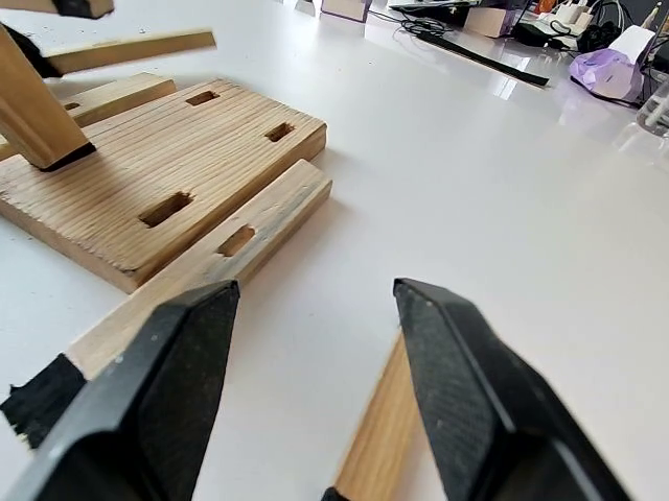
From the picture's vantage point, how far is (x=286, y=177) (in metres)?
0.200

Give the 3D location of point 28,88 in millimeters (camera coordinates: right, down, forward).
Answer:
(-149, -90, 153)

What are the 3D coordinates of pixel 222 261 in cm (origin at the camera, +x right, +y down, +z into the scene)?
(-5.2, -0.3, 15.3)

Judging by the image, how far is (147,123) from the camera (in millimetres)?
211

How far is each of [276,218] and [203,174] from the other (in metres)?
0.051

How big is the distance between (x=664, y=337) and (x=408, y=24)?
2.182ft

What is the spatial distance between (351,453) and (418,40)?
0.644m

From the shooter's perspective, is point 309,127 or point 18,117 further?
point 309,127

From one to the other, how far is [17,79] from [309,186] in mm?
153

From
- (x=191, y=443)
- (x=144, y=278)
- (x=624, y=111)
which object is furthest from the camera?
(x=624, y=111)

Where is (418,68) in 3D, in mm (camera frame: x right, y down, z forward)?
(125, -283, 449)

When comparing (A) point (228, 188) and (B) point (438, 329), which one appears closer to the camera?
(B) point (438, 329)

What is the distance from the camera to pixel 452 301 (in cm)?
7.3

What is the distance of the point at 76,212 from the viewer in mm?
152

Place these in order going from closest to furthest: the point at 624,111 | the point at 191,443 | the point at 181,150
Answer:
the point at 191,443 → the point at 181,150 → the point at 624,111

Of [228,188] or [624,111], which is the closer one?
[228,188]

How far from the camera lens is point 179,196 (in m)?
0.174

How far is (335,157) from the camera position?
0.265m

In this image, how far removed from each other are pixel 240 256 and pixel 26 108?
0.424ft

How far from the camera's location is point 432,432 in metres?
0.074

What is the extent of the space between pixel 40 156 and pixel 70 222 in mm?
53

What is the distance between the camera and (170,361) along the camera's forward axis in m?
0.060

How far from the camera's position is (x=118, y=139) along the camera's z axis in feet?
0.641
